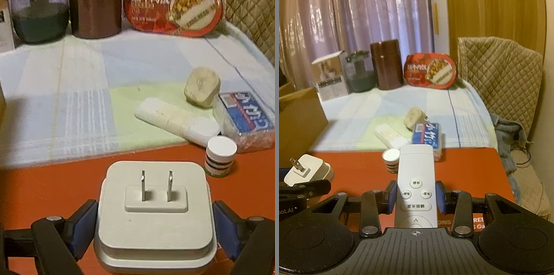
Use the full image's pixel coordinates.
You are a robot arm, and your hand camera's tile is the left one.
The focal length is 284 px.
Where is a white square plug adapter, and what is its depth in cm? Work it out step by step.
Location: (154, 222)
Edge pixels: (97, 217), (213, 217)
Size in the image = 213 - 97 = 116 px
Physical size: about 5.1 cm
Distance from the camera = focal length * physical size / size in the image = 284 * 5.1 / 116 = 12.5 cm
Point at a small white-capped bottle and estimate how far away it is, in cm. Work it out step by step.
Location: (220, 157)
Edge pixels: (219, 177), (222, 135)
Size in the image = sqrt((222 - 219)^2 + (177 - 135)^2) = 42 px
Physical size: about 4.3 cm
Distance from the camera = focal length * physical size / size in the image = 284 * 4.3 / 42 = 29.1 cm
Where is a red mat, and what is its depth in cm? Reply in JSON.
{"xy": [42, 184], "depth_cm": 27.1}
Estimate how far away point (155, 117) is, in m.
0.342
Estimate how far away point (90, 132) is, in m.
0.333
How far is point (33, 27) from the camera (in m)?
0.493
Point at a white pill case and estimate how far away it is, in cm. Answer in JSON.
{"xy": [178, 121], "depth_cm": 33.1}
